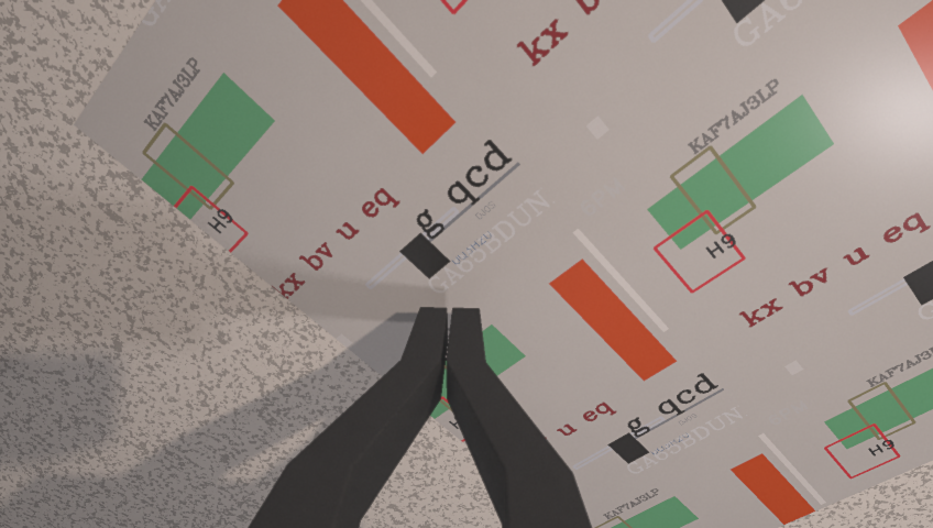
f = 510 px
For the fingertips to be even with the sheet of paper seen at (585, 217), the arm must advance 1.0 cm.
The lateral and vertical move bringing the gripper in line with the sheet of paper seen at (585, 217) is 4.3 cm right and 3.5 cm up.
Measured from the fingertips, the surface at (821, 422) is 14.7 cm away.
To face the surface at (77, 402) head-on, the arm should shift in its camera frame down.
